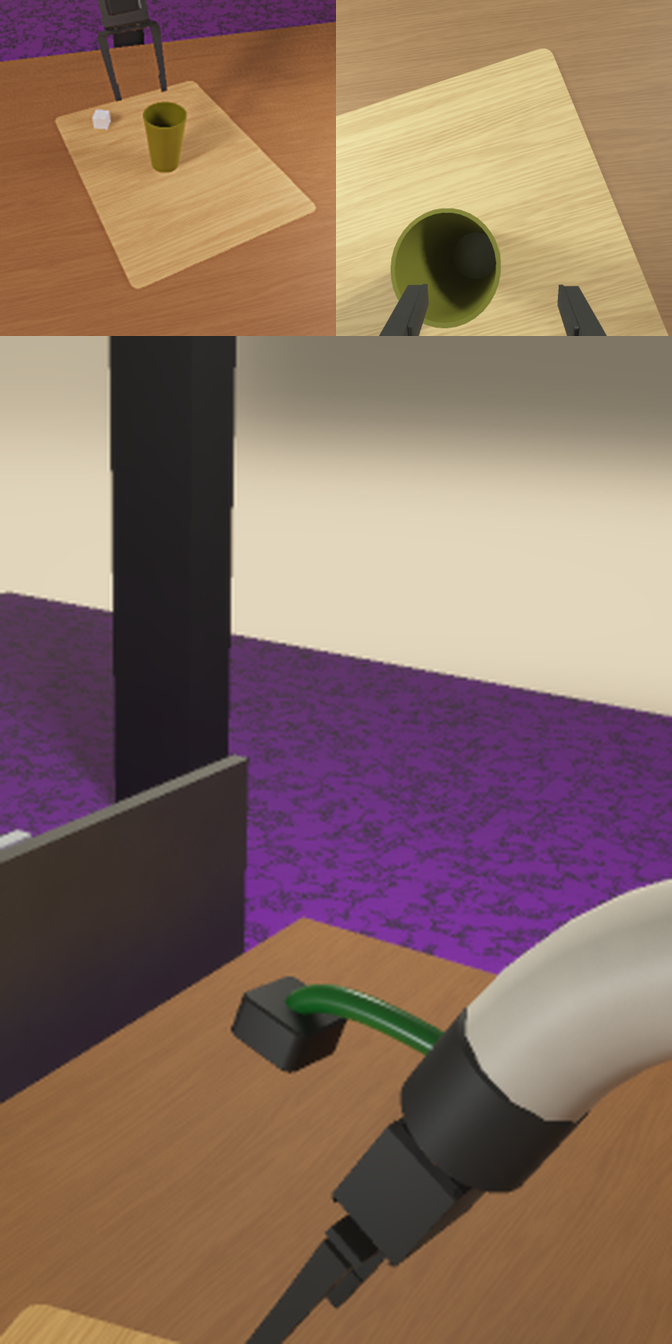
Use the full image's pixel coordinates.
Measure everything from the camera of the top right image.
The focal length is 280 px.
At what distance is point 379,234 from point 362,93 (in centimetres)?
18.0

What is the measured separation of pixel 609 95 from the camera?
314 millimetres

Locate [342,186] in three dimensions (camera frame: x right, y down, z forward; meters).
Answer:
(-0.188, 0.022, 0.312)

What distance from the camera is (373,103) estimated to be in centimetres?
33.8

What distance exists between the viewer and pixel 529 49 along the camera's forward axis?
0.337 m

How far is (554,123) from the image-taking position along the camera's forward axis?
1.015 feet

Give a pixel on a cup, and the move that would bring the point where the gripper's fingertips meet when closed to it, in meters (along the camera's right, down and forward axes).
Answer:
(448, 265), offset (-0.048, 0.031, 0.124)

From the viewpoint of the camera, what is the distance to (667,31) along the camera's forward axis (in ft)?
1.075

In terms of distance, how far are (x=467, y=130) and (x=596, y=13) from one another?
8.38 inches

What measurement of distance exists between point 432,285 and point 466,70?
246 mm

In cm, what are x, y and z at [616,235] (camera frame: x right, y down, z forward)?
(11.0, 6.6, 27.6)

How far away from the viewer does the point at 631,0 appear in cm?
34.2

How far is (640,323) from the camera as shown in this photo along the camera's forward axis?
256mm

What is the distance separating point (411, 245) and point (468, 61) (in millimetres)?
240

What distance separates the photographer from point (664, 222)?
277mm
